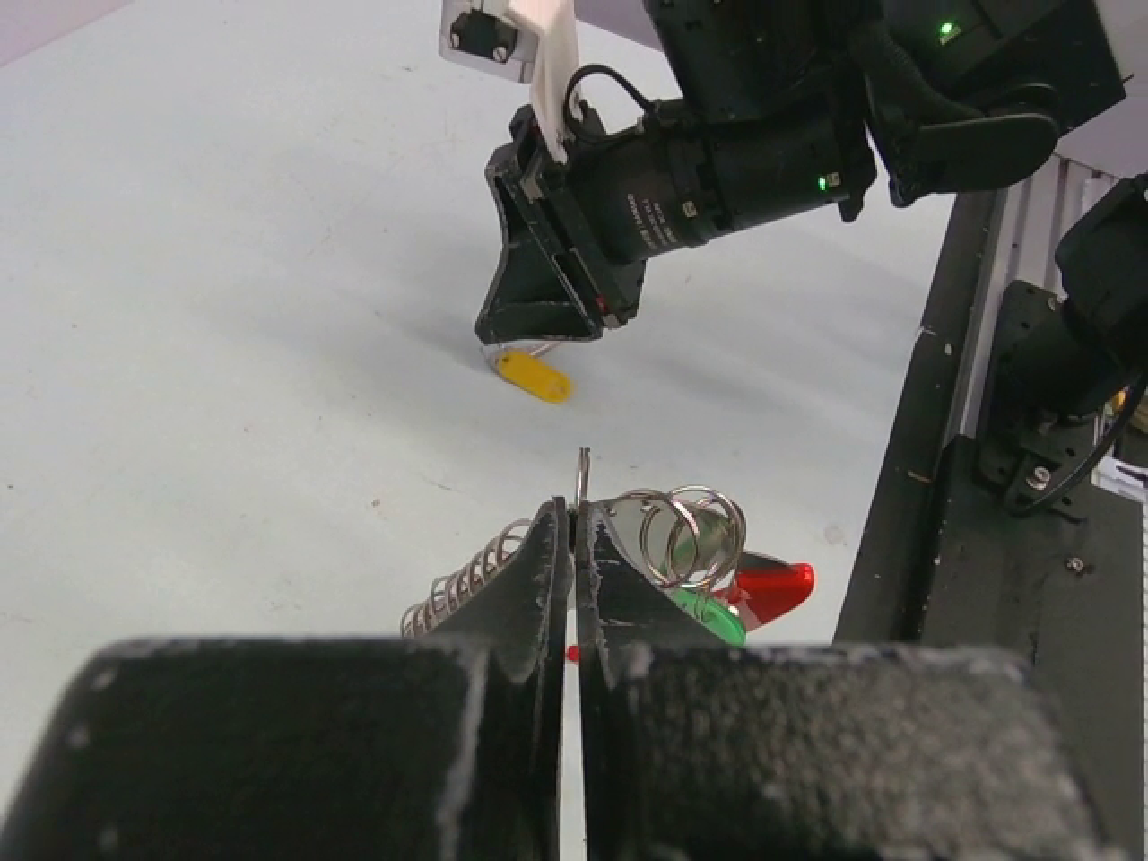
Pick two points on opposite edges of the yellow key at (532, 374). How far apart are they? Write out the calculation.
Real size ≈ 5.1 cm
Opposite edges: (498, 355), (570, 395)
Apparent size = √((570 - 498)² + (395 - 355)²) = 82 px
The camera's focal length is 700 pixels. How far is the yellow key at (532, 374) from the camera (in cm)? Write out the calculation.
Depth = focal length × real size / apparent size = 700 × 5.1 / 82 = 43.5 cm
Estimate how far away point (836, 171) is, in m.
0.282
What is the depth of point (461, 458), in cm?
39.5
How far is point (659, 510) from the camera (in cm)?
15.4
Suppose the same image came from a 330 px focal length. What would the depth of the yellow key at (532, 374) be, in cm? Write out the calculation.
Depth = focal length × real size / apparent size = 330 × 5.1 / 82 = 20.5 cm
